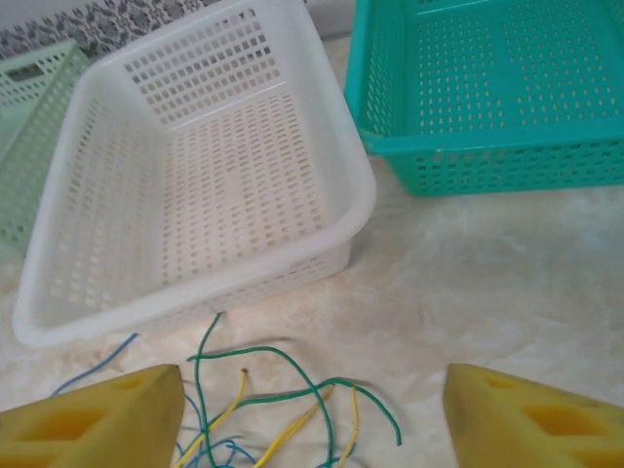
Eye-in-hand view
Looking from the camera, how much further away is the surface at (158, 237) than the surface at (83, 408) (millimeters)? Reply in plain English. 332 mm, approximately.
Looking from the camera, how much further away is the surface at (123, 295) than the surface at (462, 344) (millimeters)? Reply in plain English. 70 mm, approximately.
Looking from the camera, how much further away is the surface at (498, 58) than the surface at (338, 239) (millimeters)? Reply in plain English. 183 mm, approximately.
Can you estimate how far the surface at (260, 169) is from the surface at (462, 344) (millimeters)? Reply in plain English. It comes to 260 mm.
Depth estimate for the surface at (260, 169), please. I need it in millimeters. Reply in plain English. Approximately 409 mm.
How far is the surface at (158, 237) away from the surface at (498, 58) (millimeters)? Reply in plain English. Roughly 402 mm.
